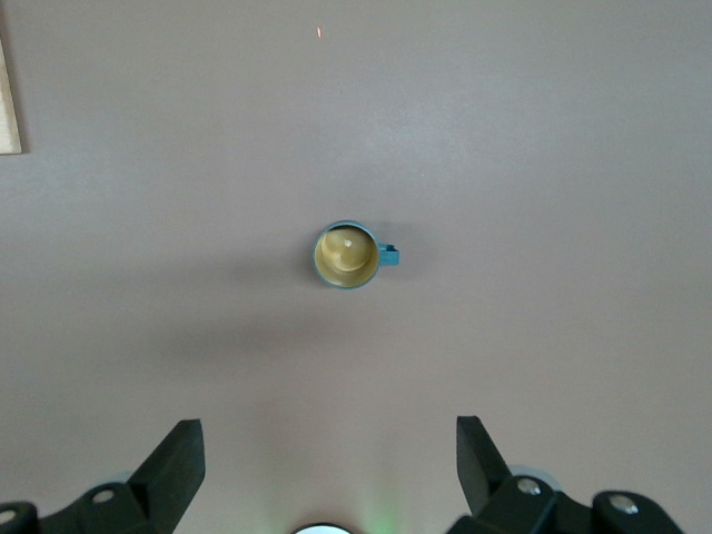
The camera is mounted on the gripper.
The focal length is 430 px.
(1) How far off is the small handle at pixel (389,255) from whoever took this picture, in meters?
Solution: 0.580 meters
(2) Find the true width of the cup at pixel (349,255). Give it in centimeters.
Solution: 9.2 centimeters
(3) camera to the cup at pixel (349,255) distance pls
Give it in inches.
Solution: 23.6 inches
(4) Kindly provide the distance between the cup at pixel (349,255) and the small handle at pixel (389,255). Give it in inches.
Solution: 2.3 inches
